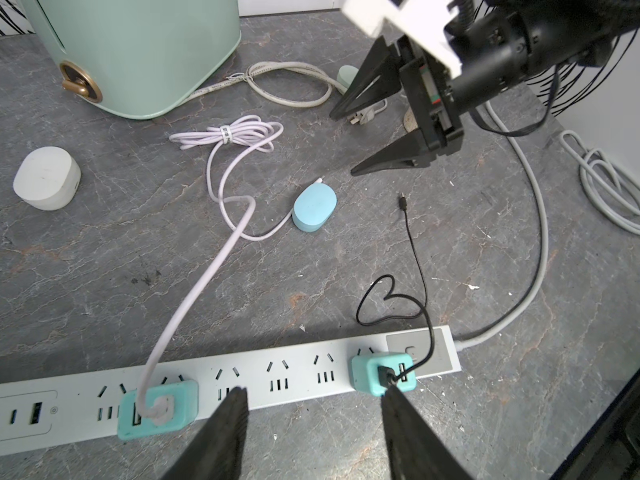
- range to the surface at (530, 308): 0.36 m
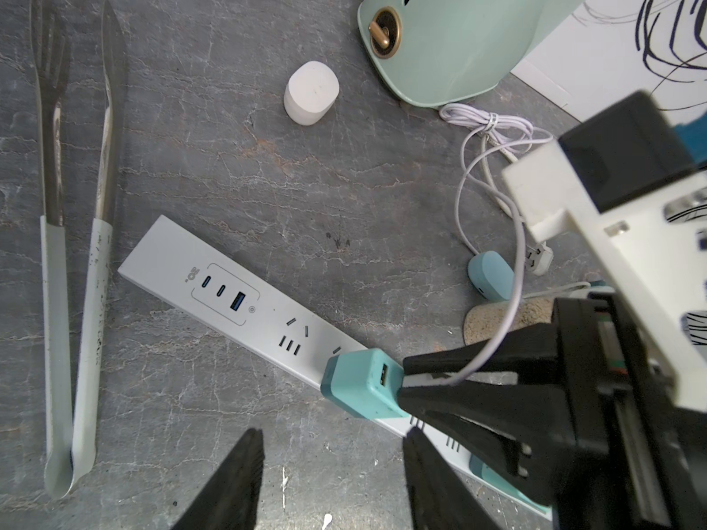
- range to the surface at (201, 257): 0.20 m
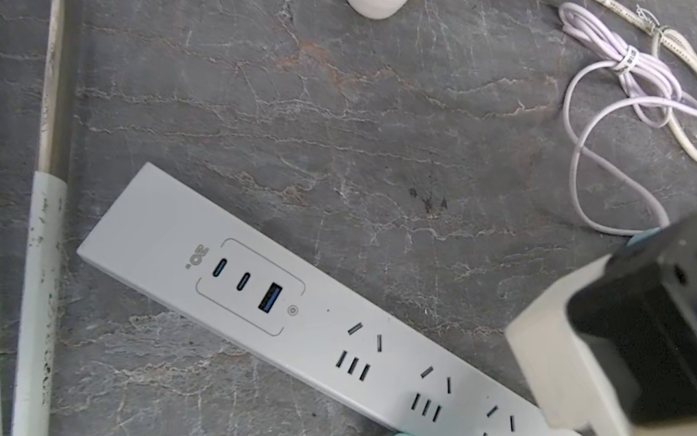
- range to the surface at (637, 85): 0.36 m
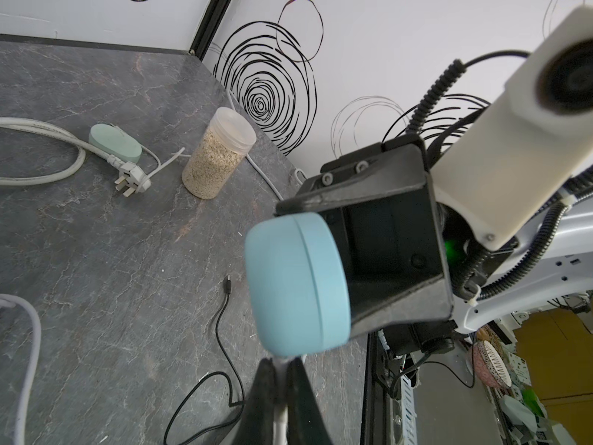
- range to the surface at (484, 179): 0.13 m
